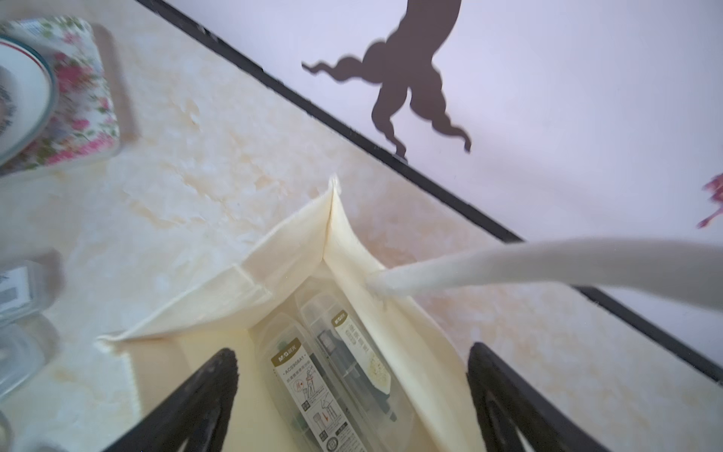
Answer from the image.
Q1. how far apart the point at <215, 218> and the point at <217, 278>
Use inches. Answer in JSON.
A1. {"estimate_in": 7}

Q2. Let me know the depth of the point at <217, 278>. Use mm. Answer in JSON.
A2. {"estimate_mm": 116}

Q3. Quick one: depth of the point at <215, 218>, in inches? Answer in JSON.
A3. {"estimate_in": 11}

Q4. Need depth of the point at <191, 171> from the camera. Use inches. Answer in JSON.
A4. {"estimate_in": 11}

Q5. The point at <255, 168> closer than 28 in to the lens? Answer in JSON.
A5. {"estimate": true}

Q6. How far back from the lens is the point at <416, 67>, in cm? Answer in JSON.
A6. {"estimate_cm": 29}

